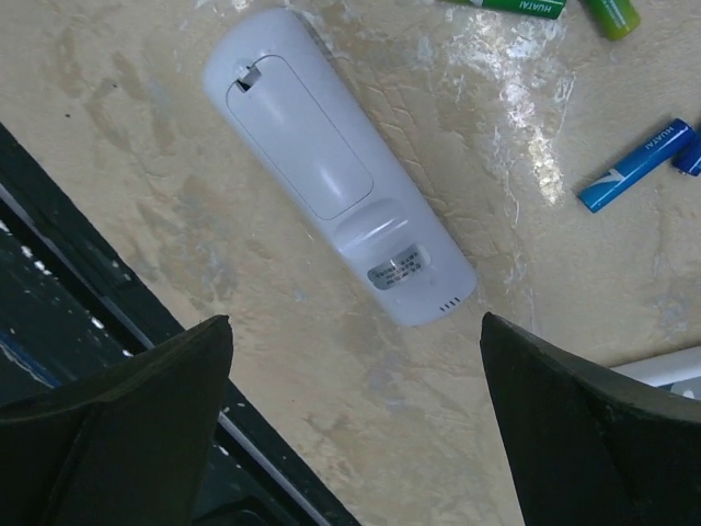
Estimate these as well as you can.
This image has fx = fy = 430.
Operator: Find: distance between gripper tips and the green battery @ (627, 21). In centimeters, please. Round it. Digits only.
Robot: 14
